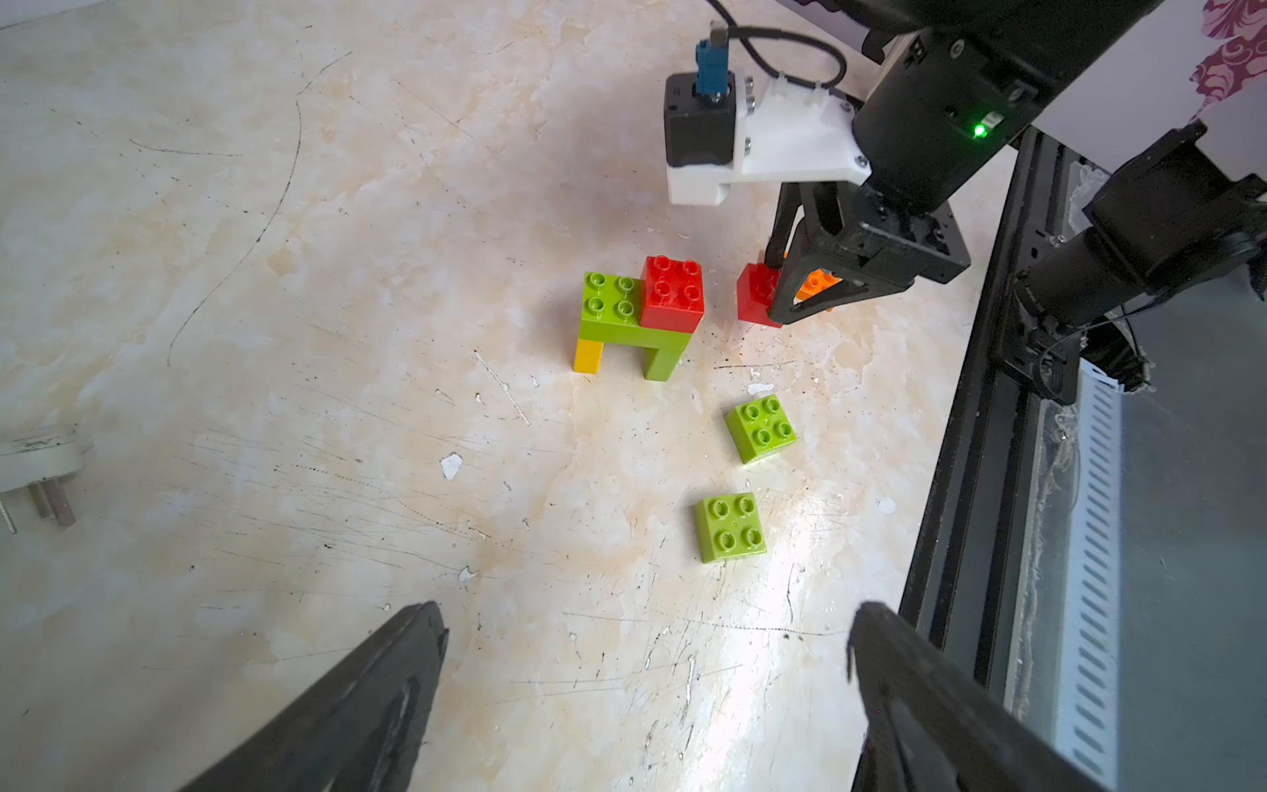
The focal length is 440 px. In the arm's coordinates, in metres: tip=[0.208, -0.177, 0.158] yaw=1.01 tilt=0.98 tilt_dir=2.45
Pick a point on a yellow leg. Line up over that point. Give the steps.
Yellow leg: pixel (588, 356)
Where the gripper would land: (585, 634)
Gap right in the picture ≈ -0.007 m
Gap up in the picture ≈ 0.142 m
Picture right, in the arm's axes = (cos(yaw), sin(yaw)) = (cos(1.01), sin(1.01)) = (0.532, 0.847)
Picture up, in the arm's axes = (-sin(yaw), cos(yaw)) = (-0.847, 0.532)
Move = gap right · picture right + gap up · picture up = -0.007 · (0.532, 0.847) + 0.142 · (-0.847, 0.532) = (-0.124, 0.070) m
New position = tip + move = (0.208, -0.177) + (-0.124, 0.070) = (0.084, -0.107) m
Length of the move = √((-0.124)² + 0.070²) = 0.142 m
Lined up before moving (within 0.02 m)? 0.142 ≥ 0.02, so no
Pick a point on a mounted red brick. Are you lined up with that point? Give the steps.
Mounted red brick: pixel (673, 292)
Where the gripper would land: (585, 634)
Gap right in the picture ≈ 0.035 m
Gap up in the picture ≈ 0.152 m
Picture right, in the arm's axes = (cos(yaw), sin(yaw)) = (cos(1.01), sin(1.01)) = (0.532, 0.847)
Picture up, in the arm's axes = (-sin(yaw), cos(yaw)) = (-0.847, 0.532)
Move = gap right · picture right + gap up · picture up = 0.035 · (0.532, 0.847) + 0.152 · (-0.847, 0.532) = (-0.110, 0.111) m
New position = tip + move = (0.208, -0.177) + (-0.110, 0.111) = (0.098, -0.066) m
Length of the move = √((-0.110)² + 0.111²) = 0.156 m
Lined up (within 0.02 m)? 0.156 ≥ 0.02, so no
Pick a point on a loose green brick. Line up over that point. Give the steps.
Loose green brick: pixel (761, 428)
Where the gripper would land: (585, 634)
Gap right in the picture ≈ 0.104 m
Gap up in the picture ≈ 0.105 m
Picture right, in the arm's axes = (cos(yaw), sin(yaw)) = (cos(1.01), sin(1.01)) = (0.532, 0.847)
Picture up, in the arm's axes = (-sin(yaw), cos(yaw)) = (-0.847, 0.532)
Move = gap right · picture right + gap up · picture up = 0.104 · (0.532, 0.847) + 0.105 · (-0.847, 0.532) = (-0.034, 0.144) m
New position = tip + move = (0.208, -0.177) + (-0.034, 0.144) = (0.174, -0.033) m
Length of the move = √((-0.034)² + 0.144²) = 0.148 m
Lined up before moving (within 0.02 m)? 0.148 ≥ 0.02, so no
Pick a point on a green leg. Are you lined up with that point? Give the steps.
Green leg: pixel (662, 363)
Where the gripper would land: (585, 634)
Gap right in the picture ≈ 0.041 m
Gap up in the picture ≈ 0.141 m
Picture right, in the arm's axes = (cos(yaw), sin(yaw)) = (cos(1.01), sin(1.01)) = (0.532, 0.847)
Picture up, in the arm's axes = (-sin(yaw), cos(yaw)) = (-0.847, 0.532)
Move = gap right · picture right + gap up · picture up = 0.041 · (0.532, 0.847) + 0.141 · (-0.847, 0.532) = (-0.098, 0.110) m
New position = tip + move = (0.208, -0.177) + (-0.098, 0.110) = (0.110, -0.067) m
Length of the move = √((-0.098)² + 0.110²) = 0.147 m
Lined up (within 0.02 m)? 0.147 ≥ 0.02, so no
